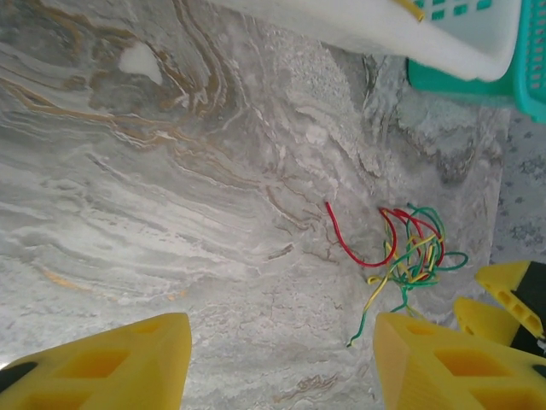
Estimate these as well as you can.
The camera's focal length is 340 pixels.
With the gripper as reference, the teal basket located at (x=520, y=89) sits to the right.
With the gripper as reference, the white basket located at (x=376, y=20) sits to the right.
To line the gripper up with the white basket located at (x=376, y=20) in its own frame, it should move 34mm right and 80mm up.
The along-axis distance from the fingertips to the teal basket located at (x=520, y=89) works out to 183mm.
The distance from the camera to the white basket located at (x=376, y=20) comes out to 119mm.
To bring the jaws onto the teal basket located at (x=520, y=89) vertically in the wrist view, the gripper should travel 45mm up.
